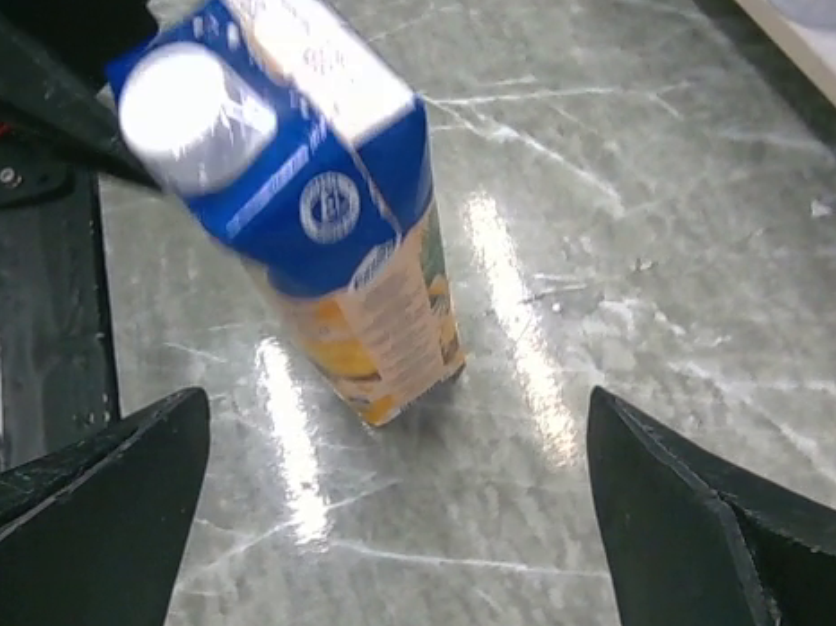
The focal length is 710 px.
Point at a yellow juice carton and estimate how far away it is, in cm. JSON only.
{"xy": [259, 108], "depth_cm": 17.1}
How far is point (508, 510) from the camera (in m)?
0.36
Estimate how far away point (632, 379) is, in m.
0.37
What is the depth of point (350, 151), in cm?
17.3
